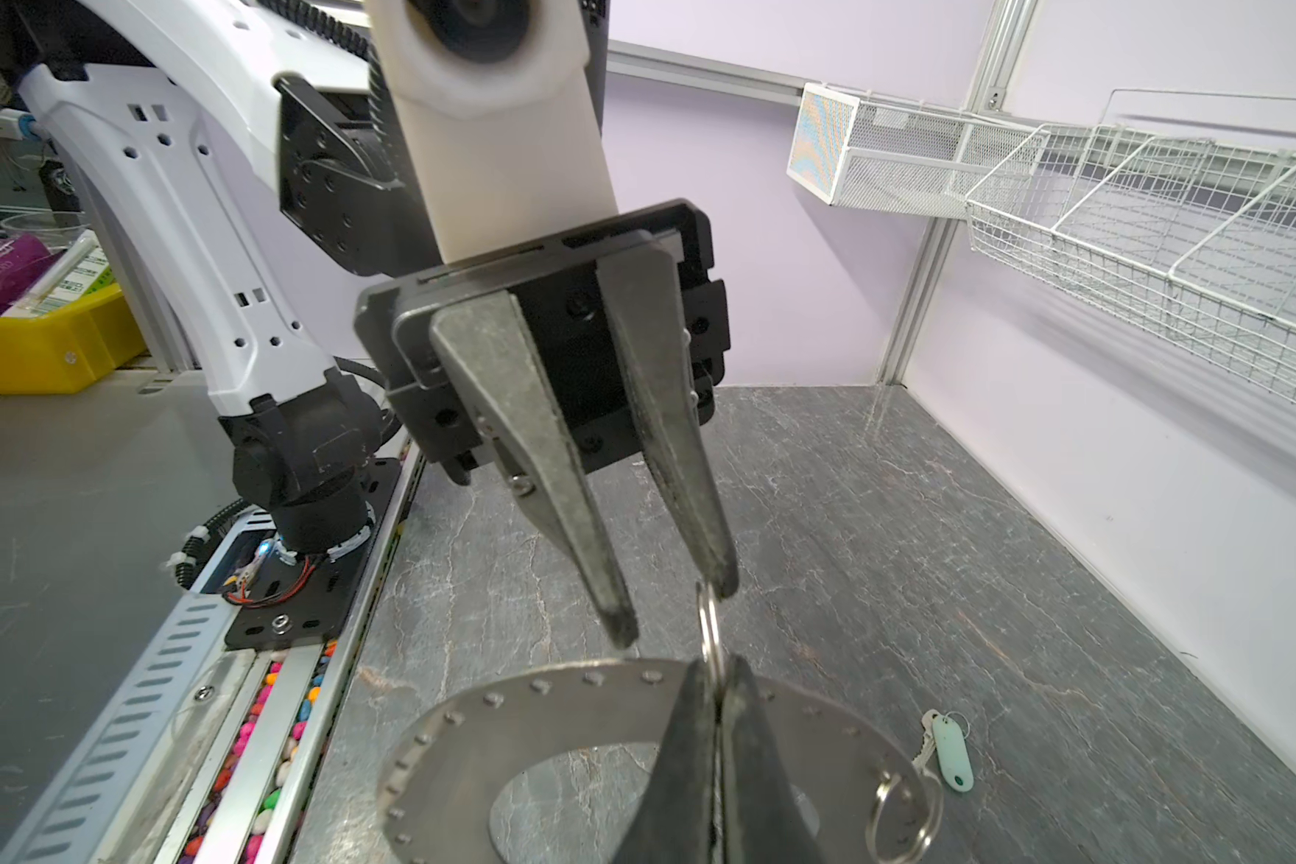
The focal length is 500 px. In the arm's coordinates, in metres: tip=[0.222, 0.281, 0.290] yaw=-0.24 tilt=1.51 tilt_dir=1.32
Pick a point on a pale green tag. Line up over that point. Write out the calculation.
Pale green tag: pixel (953, 754)
Going straight down, the gripper lands at: (714, 692)
Error right in the image ≈ 0.216 m
Error up in the image ≈ 0.143 m (as if seen from straight overhead; perspective puts the point's pixel below the landing spot)
Image right, in the arm's axes = (cos(yaw), sin(yaw)) = (cos(-0.24), sin(-0.24)) = (0.971, -0.238)
Image up, in the arm's axes = (-sin(yaw), cos(yaw)) = (0.238, 0.971)
Move = error right × image right + error up × image up = 0.216 × (0.971, -0.238) + 0.143 × (0.238, 0.971) = (0.244, 0.087) m
Goal = tip + move = (0.222, 0.281) + (0.244, 0.087) = (0.466, 0.368) m
Distance to move = √(0.244² + 0.087²) = 0.259 m
Lined up before moving (within 0.02 m)? 0.259 ≥ 0.02, so no
